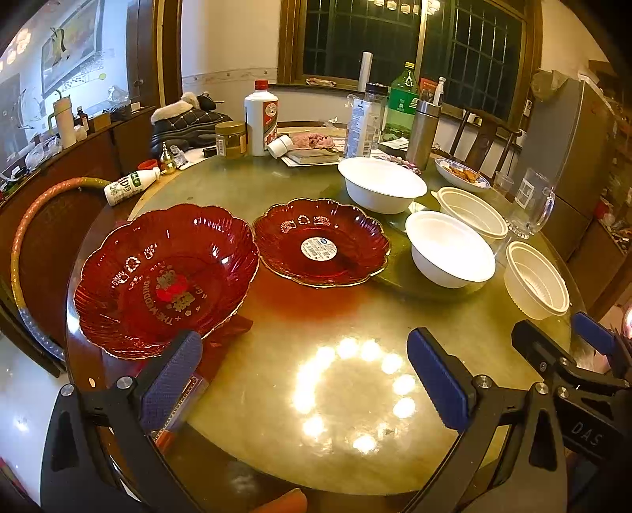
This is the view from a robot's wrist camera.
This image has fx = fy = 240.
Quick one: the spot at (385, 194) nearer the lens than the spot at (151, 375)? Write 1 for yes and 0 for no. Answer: 0
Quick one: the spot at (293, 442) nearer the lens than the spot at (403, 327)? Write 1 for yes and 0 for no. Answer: 1
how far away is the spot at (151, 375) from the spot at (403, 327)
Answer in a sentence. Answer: A straight line from the spot at (403, 327) to the spot at (151, 375) would be 0.266 m long.
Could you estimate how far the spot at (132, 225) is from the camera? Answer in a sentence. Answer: The spot at (132, 225) lies at roughly 0.240 m from the camera.
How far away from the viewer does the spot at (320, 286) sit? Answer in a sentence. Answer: The estimated depth of the spot at (320, 286) from the camera is 0.228 m.
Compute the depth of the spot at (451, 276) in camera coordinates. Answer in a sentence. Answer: The spot at (451, 276) appears at a camera distance of 0.227 m.
